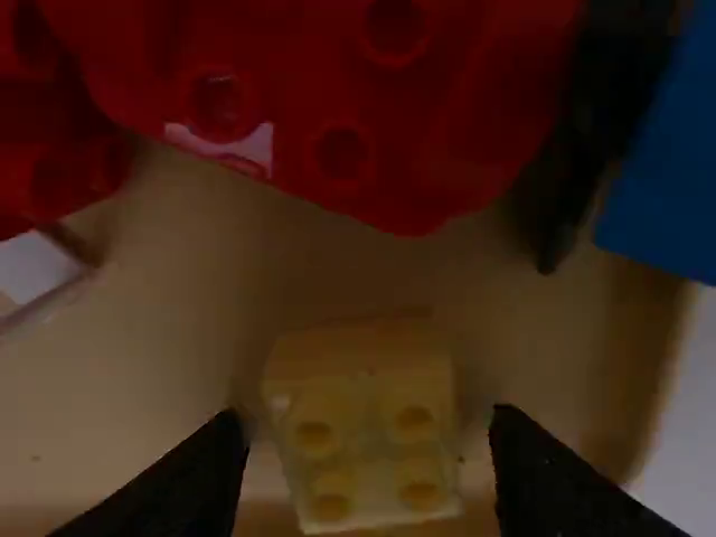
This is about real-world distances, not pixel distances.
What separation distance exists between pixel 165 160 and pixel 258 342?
0.041 metres

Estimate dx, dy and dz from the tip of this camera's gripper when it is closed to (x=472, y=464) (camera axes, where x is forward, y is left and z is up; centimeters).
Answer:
(1.5, -2.6, -1.4)

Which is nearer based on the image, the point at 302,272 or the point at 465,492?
the point at 302,272

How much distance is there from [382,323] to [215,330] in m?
0.036

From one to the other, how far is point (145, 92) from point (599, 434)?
119 mm

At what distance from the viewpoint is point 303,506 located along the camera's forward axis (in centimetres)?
8.8

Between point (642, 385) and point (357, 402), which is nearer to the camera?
point (357, 402)

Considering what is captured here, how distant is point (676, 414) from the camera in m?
0.111

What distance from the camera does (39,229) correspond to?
0.081 metres

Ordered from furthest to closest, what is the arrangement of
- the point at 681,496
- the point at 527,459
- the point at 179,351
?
the point at 681,496, the point at 179,351, the point at 527,459

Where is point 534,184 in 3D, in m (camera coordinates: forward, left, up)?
(0.084, -0.032, 0.017)

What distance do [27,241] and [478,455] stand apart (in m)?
0.109

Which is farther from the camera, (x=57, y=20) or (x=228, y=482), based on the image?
(x=228, y=482)

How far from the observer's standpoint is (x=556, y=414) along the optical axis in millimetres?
105

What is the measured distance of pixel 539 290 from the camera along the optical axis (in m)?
0.093

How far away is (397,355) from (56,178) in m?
0.061

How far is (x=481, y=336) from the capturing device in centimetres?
9.7

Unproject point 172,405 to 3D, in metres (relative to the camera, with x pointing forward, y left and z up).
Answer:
(0.100, 0.045, -0.031)

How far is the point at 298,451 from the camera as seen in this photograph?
0.082 m

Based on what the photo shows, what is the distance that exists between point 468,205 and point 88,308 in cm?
8.0

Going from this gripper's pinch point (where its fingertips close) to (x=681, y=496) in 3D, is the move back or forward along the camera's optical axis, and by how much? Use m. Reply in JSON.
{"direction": "forward", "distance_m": 0.027}

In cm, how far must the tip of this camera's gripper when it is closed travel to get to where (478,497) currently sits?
4.2

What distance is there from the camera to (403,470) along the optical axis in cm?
8.4

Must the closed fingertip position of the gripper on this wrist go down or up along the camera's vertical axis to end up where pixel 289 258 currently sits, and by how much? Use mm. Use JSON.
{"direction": "up", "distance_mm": 37}

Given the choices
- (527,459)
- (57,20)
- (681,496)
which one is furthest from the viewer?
(681,496)

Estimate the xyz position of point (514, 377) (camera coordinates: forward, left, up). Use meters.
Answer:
(0.101, -0.034, -0.024)

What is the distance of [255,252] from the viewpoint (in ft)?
0.288
